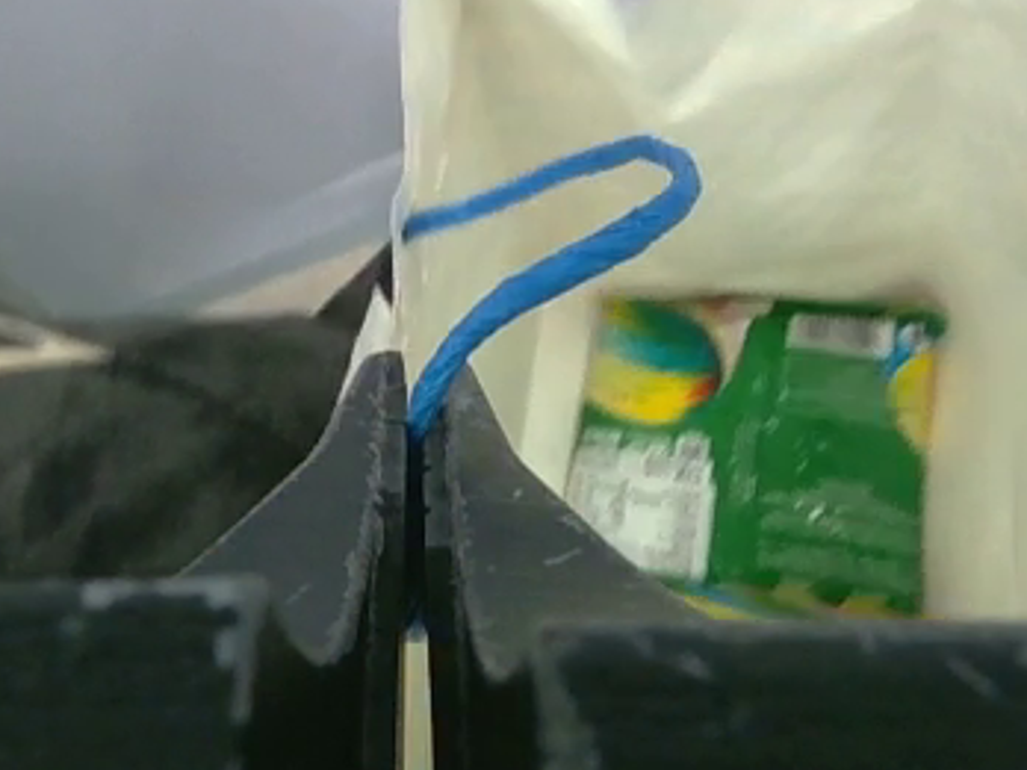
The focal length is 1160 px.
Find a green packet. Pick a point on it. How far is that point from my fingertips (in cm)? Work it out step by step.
Where the fingertips would meet: at (424, 392), depth ≈ 14.9 cm
Green packet: at (751, 432), depth ≈ 42.7 cm
Ahead = object depth - fingertip depth = 42.7 - 14.9 = 27.8 cm
Right of the fingertips ≈ 12.3 cm
Down from the fingertips ≈ 5.1 cm
Distance = sqrt(ahead^2 + right^2 + down^2) = sqrt(27.8^2 + 12.3^2 + 5.1^2) = 30.8 cm
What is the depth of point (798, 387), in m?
0.427
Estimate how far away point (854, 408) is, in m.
0.420
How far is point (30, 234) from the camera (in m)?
0.629
